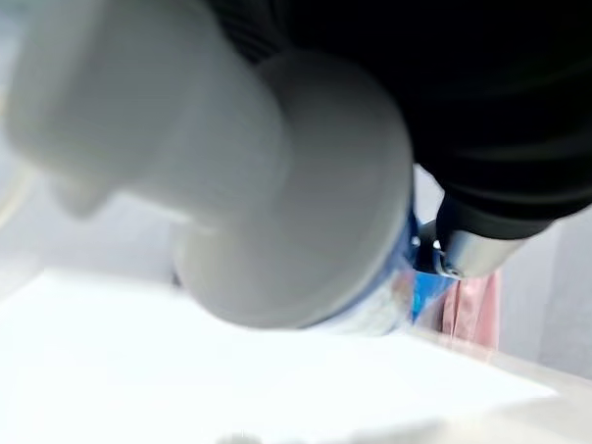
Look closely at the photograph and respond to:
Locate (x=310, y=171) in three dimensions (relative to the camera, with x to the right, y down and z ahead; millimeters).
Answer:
(2, -8, 49)

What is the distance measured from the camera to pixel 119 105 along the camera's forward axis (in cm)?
3.3

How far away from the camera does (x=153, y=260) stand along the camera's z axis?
0.481 meters

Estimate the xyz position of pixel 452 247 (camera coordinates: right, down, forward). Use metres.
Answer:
(0.053, 0.009, 0.103)

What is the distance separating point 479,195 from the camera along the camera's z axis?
2.38 inches

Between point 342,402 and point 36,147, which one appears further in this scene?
point 342,402

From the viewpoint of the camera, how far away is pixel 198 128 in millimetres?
34

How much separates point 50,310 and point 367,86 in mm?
308

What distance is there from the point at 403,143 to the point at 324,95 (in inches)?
0.60

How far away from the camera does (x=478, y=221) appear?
0.280ft

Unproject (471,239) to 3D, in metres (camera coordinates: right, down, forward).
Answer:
(0.055, 0.006, 0.094)

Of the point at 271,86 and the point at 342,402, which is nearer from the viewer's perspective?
the point at 271,86

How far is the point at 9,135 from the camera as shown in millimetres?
34

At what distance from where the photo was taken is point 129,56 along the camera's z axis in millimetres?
34

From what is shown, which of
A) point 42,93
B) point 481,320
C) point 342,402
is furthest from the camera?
point 481,320

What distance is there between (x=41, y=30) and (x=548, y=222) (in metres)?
0.095

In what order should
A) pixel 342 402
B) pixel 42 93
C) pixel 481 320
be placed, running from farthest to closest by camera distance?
pixel 481 320 > pixel 342 402 > pixel 42 93

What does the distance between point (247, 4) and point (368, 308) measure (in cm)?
5.7

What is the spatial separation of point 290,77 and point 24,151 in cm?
3.7

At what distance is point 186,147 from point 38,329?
0.862ft

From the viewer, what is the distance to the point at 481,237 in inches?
3.61

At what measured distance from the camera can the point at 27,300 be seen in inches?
10.70
